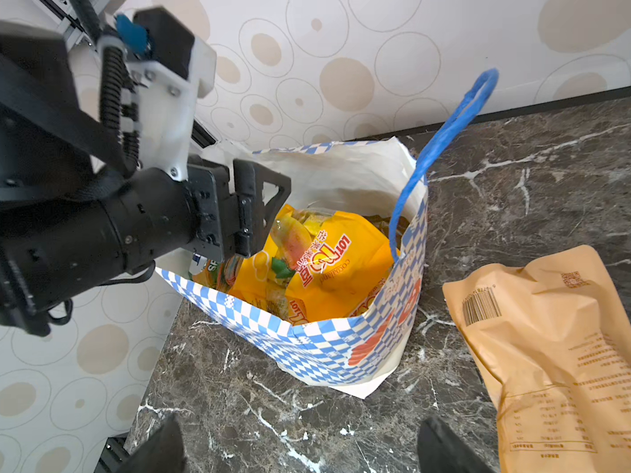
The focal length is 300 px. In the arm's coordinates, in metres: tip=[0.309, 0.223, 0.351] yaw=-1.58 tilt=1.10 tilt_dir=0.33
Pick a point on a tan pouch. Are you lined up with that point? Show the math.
Tan pouch: pixel (589, 442)
Spot straight below the gripper: (463, 445)
Error right in the image ~ 0.105 m
Error up in the image ~ 0.001 m
Image right, in the arm's axes = (cos(yaw), sin(yaw)) = (cos(-1.58), sin(-1.58)) = (-0.009, -1.000)
Image up, in the arm's axes = (-sin(yaw), cos(yaw)) = (1.000, -0.009)
Move = error right * image right + error up * image up = 0.105 * (-0.009, -1.000) + 0.001 * (1.000, -0.009) = (0.000, -0.105) m
Target = tip + move = (0.309, 0.223) + (0.000, -0.105) = (0.309, 0.118) m
Length of the move = sqrt(0.000**2 + (-0.105)**2) = 0.105 m
Lined up (within 0.02 m)? 0.105 >= 0.02, so no
